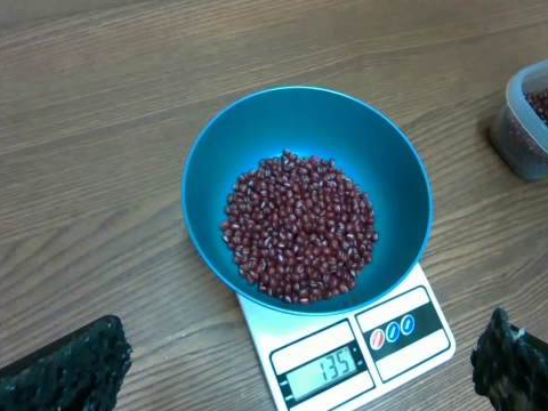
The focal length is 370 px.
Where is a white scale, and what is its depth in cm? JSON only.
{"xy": [339, 359], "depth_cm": 28.4}
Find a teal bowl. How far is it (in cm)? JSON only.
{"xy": [309, 120], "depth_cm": 30.1}
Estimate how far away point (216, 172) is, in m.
0.278
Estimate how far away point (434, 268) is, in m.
0.345
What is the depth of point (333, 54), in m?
0.443
